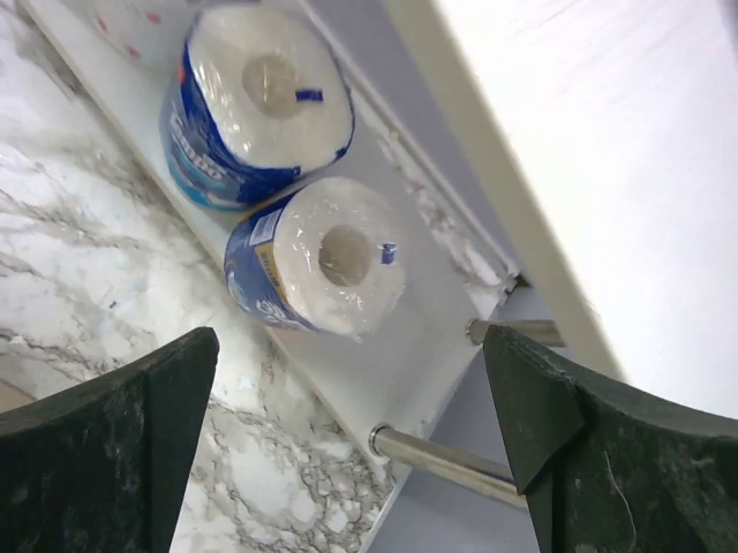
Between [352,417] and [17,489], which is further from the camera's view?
[352,417]

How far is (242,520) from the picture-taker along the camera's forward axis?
412mm

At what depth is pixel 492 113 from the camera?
4.97 inches

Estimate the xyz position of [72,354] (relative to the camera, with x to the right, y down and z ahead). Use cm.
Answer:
(-23.4, 5.9, 35.1)

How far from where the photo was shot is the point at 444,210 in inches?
22.82

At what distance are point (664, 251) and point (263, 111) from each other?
22.0cm

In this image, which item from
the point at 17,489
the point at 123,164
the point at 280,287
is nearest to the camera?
the point at 17,489

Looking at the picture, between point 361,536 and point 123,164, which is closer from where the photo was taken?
point 123,164

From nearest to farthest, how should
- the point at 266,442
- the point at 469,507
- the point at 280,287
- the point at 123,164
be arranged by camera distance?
1. the point at 280,287
2. the point at 123,164
3. the point at 266,442
4. the point at 469,507

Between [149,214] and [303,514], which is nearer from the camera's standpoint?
[149,214]

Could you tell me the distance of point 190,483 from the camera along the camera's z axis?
1.282ft

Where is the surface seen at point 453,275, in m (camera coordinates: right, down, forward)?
(0.090, -0.003, 0.495)

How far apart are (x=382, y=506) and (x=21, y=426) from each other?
1.585 feet

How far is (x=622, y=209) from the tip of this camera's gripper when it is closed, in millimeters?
104

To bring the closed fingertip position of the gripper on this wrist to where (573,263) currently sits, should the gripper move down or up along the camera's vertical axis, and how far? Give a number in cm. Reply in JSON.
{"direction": "up", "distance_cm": 2.3}

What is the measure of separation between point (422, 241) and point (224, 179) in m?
0.236

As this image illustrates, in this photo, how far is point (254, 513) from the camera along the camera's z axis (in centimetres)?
41.8

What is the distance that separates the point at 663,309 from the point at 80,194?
404 millimetres

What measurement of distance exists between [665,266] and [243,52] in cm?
24.5

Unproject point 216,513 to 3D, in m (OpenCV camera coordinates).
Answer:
(-0.138, 0.209, 0.400)

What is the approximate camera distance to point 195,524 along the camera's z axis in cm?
39.0

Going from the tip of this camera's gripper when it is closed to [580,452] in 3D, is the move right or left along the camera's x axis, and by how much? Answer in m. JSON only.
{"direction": "right", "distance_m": 0.046}

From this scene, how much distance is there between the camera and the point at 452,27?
0.120 m

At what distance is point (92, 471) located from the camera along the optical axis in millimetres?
81

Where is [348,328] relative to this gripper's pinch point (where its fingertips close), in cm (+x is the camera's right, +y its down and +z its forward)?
(-0.8, 1.4, 14.3)

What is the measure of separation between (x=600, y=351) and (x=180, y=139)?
0.267m

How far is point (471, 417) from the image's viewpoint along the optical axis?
1.839 ft
